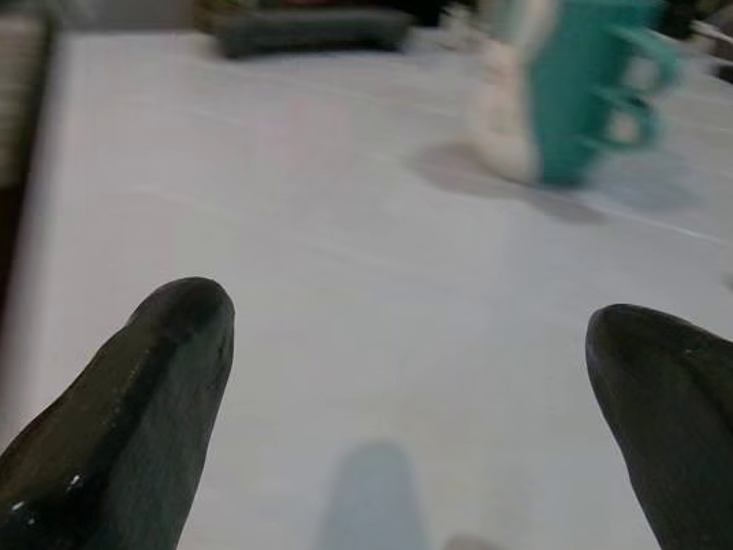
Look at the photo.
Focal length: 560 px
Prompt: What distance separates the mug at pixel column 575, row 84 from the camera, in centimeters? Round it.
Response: Looks like 26 centimeters.

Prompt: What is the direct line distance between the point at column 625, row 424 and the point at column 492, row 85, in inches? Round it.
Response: My estimate is 9 inches.

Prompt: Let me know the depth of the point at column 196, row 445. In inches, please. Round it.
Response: Looks like 3 inches.

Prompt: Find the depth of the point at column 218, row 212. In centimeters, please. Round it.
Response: Estimated at 26 centimeters.

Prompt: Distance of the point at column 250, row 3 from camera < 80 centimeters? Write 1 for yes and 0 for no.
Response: 1

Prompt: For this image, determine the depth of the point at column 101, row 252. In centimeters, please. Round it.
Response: It's about 23 centimeters away.

